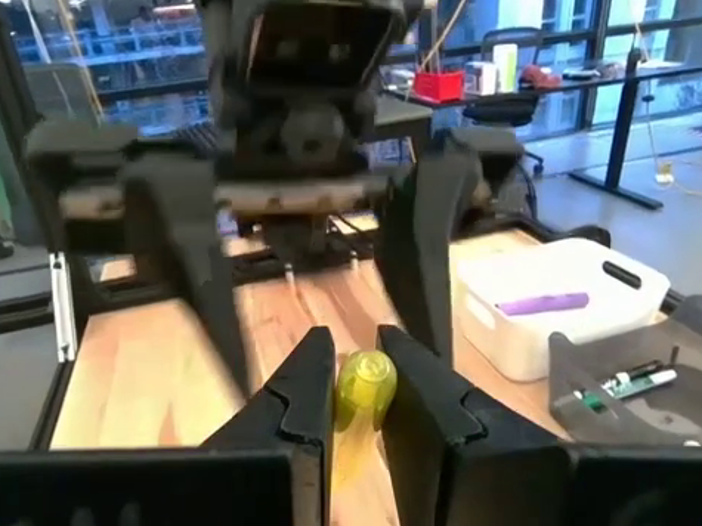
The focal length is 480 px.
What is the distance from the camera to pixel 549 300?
0.64m

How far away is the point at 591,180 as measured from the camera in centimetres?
367.0

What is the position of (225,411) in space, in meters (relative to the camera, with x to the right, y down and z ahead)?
(-0.135, 0.160, 0.505)

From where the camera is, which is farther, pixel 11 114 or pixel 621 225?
pixel 621 225

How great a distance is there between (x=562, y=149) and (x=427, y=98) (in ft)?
7.39

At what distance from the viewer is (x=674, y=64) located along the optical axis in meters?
2.85

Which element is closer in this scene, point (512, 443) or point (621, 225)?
point (512, 443)

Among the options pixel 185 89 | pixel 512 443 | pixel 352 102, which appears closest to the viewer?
pixel 512 443

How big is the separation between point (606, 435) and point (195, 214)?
0.40 meters

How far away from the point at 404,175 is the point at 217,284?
93mm

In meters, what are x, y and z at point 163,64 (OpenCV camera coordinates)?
(-1.365, -1.447, 3.364)

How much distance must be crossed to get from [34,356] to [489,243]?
72.1cm

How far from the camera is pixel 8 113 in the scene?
1.809 ft

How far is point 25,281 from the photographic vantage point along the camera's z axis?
271.2cm

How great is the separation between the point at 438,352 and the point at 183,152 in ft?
0.36

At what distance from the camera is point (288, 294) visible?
0.72 meters

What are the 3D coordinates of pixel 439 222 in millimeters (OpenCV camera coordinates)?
(32, -15, 177)

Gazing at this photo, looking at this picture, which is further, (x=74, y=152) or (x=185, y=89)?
(x=185, y=89)

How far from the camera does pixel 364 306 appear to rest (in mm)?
677

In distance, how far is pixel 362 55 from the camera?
169mm

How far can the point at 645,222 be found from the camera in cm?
299.8

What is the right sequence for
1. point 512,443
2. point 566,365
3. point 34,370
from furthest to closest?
point 34,370 → point 566,365 → point 512,443

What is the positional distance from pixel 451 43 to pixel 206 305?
414.7 cm
